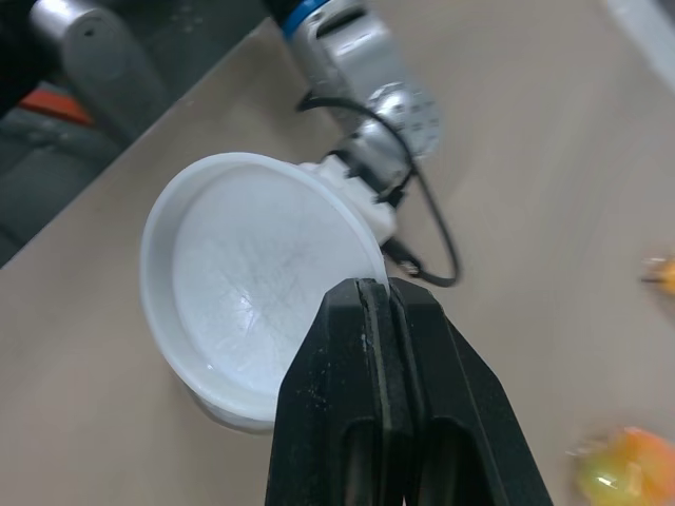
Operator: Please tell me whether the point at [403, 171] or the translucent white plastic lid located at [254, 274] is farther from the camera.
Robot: the point at [403, 171]
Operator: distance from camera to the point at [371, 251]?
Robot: 97 mm
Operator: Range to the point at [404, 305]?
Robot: 75 mm
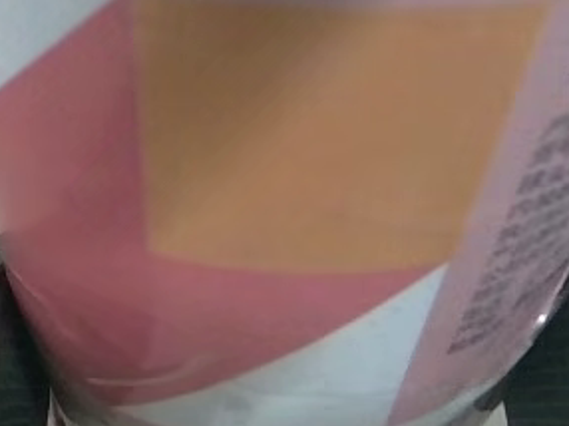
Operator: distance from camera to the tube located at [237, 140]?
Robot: 51 mm
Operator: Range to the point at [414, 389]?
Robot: 63 mm
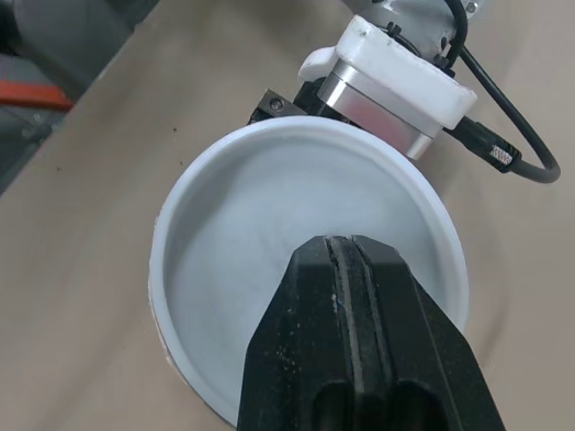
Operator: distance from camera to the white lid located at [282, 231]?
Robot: 103 mm
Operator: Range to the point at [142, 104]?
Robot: 235 mm
